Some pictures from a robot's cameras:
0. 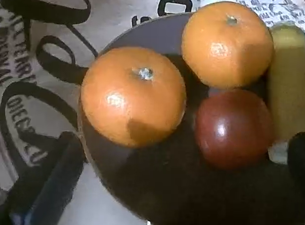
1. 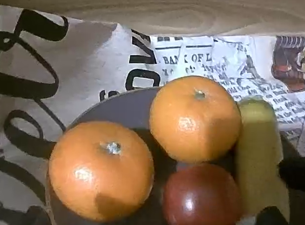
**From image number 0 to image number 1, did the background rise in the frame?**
no

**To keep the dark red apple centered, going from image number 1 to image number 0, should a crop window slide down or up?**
up

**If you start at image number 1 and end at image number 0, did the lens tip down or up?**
down

